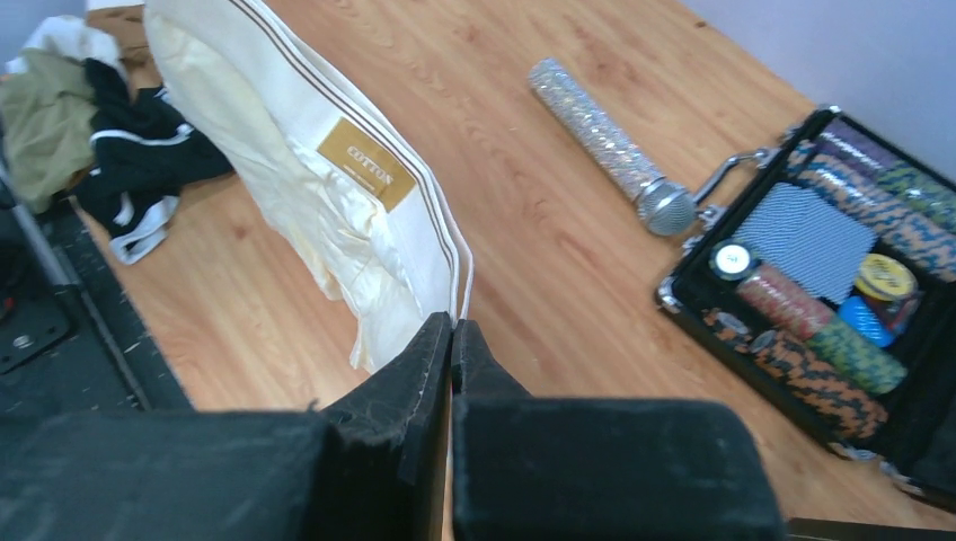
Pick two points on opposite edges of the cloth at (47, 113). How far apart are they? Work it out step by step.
Real size ≈ 16.9 cm
Opposite edges: (47, 52), (47, 207)
Size in the image = 207 − 52 = 155 px
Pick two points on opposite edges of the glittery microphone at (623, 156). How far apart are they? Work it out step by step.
Real size ≈ 23.4 cm
Opposite edges: (543, 60), (685, 230)
Size in the image = √((685 − 543)² + (230 − 60)²) = 222 px
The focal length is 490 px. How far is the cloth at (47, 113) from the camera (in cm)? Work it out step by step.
Depth = focal length × real size / size in the image = 490 × 16.9 / 155 = 53.4 cm
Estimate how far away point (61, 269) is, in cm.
47.1
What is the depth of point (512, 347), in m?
0.442
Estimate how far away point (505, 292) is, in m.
0.461
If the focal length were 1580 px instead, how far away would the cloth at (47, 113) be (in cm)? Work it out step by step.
Depth = focal length × real size / size in the image = 1580 × 16.9 / 155 = 172.3 cm
